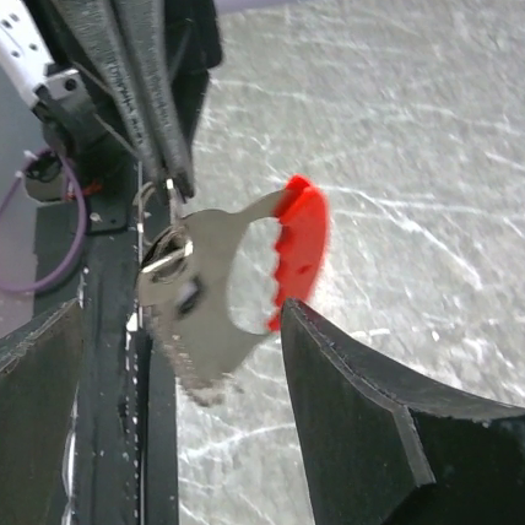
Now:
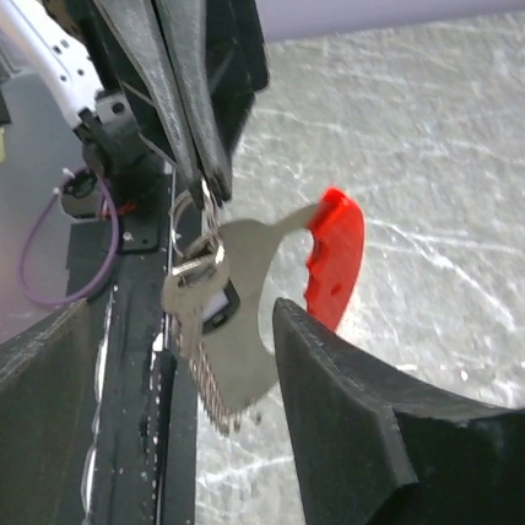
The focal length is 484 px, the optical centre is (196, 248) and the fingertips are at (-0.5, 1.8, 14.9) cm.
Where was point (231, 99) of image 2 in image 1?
[188, 77]
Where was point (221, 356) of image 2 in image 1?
[195, 337]
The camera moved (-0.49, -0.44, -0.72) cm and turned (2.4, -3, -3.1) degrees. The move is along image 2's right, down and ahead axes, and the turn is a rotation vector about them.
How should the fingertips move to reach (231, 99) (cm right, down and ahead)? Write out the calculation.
Match in image 1: (188, 77)
Lens distortion: too large to triangulate
Depth by eye ~ 20.0 cm
Right of the camera = (x - centre x) * depth / focal length = (231 - 196) * 20.0 / 484 = 1.4 cm
Down from the camera = (y - centre y) * depth / focal length = (99 - 248) * 20.0 / 484 = -6.2 cm
From the fingertips = (right, down, depth) - fingertips = (1.4, -6.2, 20.0) - (-0.5, 1.8, 14.9) = (1.9, -8.0, 5.1) cm
Would the fingertips close on that exact spot? no
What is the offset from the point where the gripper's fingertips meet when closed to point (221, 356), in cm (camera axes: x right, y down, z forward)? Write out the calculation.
Match in image 1: (195, 337)
Lens distortion: small
Corrected for the turn = (195, 337) rotated by (-2.4, 3, 3.1) degrees = (215, 359)
Disparity in x = 215 - 221 = -6 px, too small to triangulate
Depth by eye ~ 19.0 cm
Right of the camera = (x - centre x) * depth / focal length = (221 - 196) * 19.0 / 484 = 1.0 cm
Down from the camera = (y - centre y) * depth / focal length = (356 - 248) * 19.0 / 484 = 4.2 cm
From the fingertips = (right, down, depth) - fingertips = (1.0, 4.2, 19.0) - (-0.5, 1.8, 14.9) = (1.5, 2.4, 4.1) cm
Would the fingertips close on that exact spot? no
